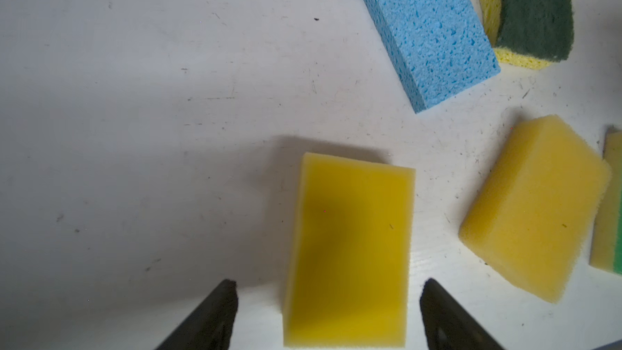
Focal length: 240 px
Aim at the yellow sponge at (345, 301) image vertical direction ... Down
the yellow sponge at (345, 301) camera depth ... 13.1 centimeters
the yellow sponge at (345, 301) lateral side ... Right
